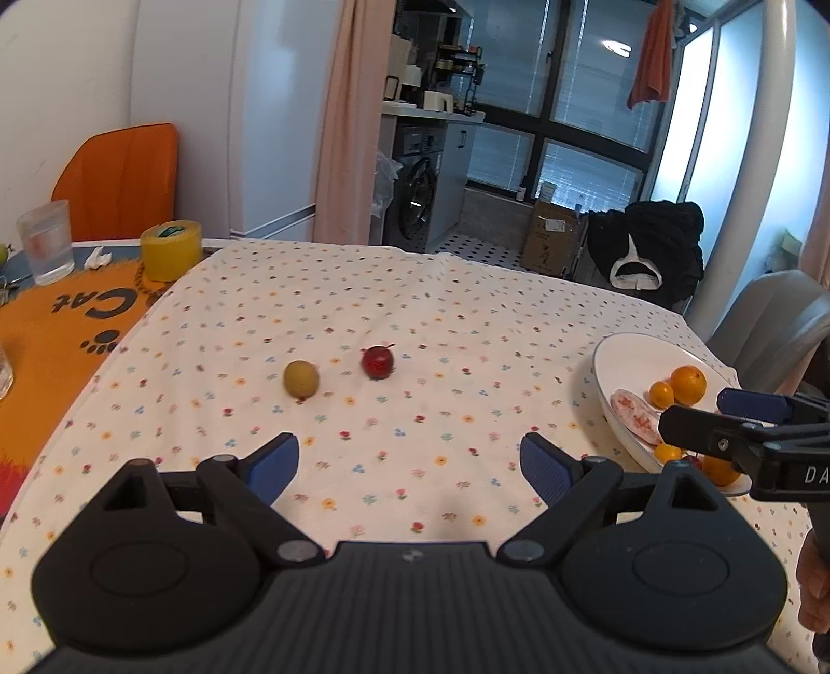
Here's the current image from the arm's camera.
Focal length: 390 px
Imagine someone sliding the red fruit seen at column 376, row 361 over to the white plate seen at column 629, row 361. Right or left, in the image?
Answer:
right
Does the red fruit seen at column 376, row 361 come in narrower than 1 centimetre? Answer yes or no.
Answer:
No.
